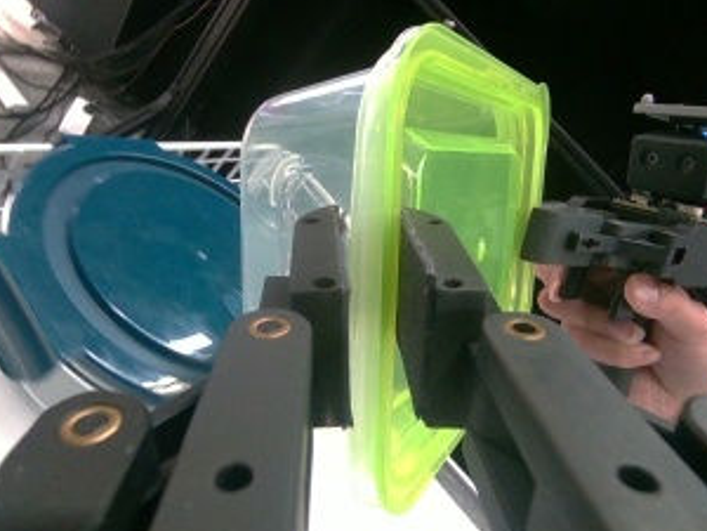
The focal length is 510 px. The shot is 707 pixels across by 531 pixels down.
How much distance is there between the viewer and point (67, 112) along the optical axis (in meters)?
1.636

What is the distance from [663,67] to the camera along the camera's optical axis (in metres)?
1.026

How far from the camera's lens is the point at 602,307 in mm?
276

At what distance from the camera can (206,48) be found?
1.372 m

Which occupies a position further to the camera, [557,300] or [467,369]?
[557,300]

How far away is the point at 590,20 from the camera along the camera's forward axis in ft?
3.507

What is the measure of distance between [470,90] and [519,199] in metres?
0.060

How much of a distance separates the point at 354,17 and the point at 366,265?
1313mm

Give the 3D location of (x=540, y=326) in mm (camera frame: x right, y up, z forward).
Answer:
(28, -9, 78)

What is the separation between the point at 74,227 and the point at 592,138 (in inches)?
44.85

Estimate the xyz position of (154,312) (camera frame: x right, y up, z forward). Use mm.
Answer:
(-74, -17, 187)

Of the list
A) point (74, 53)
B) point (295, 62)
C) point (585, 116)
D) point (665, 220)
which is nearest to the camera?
point (665, 220)

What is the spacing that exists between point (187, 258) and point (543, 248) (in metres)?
0.152

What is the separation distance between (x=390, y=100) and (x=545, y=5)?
119.6 centimetres

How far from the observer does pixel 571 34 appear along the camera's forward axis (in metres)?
1.091

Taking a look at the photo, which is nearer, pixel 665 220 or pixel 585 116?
pixel 665 220

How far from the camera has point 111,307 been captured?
174 mm

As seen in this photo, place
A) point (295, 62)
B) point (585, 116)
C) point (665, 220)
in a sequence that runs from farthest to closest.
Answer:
point (295, 62)
point (585, 116)
point (665, 220)

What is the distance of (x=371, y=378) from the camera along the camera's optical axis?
0.113m

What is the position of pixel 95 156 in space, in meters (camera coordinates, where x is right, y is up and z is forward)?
(-0.113, 0.048, 0.220)

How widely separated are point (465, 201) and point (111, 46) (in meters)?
1.642

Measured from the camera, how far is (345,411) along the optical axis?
0.287 feet

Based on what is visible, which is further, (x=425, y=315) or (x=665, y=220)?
(x=665, y=220)
